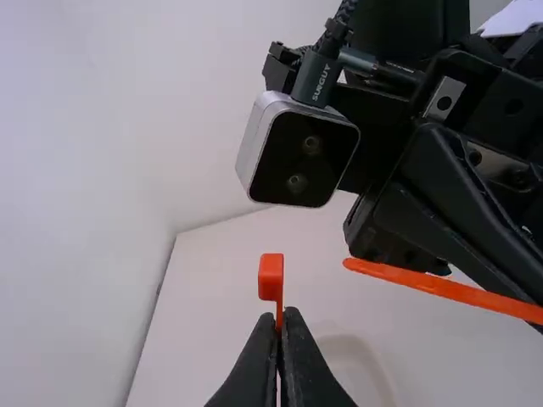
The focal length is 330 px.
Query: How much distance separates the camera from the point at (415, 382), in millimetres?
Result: 431 mm, roughly.
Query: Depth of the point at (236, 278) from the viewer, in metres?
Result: The camera is 0.73 m from the point at (236, 278).
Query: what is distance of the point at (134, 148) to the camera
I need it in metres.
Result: 0.85 m.
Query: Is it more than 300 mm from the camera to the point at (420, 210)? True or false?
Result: False
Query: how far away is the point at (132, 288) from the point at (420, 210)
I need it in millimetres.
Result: About 675 mm apart.
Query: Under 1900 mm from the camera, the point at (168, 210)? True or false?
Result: True
